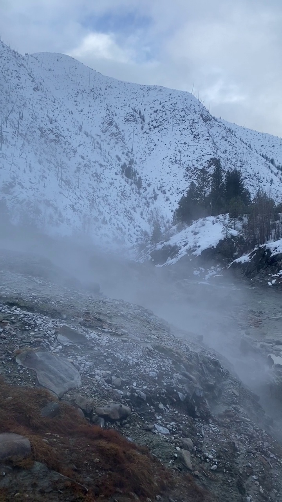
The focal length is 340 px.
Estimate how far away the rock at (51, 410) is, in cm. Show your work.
Opposite edges: (41, 410), (59, 410)
Physical size: about 28.8 cm
Size in the image = 59 - 41 = 18 px
Depth = focal length * physical size / size in the image = 340 * 28.8 / 18 = 544.0 cm
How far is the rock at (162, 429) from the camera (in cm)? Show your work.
Opposite edges: (154, 427), (169, 433)
Physical size: about 29.1 cm
Size in the image = sqrt((169 - 154)^2 + (433 - 427)^2) = 16 px
Depth = focal length * physical size / size in the image = 340 * 29.1 / 16 = 618.4 cm
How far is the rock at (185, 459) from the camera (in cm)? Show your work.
Opposite edges: (185, 449), (188, 469)
Physical size: about 31.9 cm
Size in the image = sqrt((188 - 185)^2 + (469 - 449)^2) = 20 px
Depth = focal length * physical size / size in the image = 340 * 31.9 / 20 = 542.3 cm
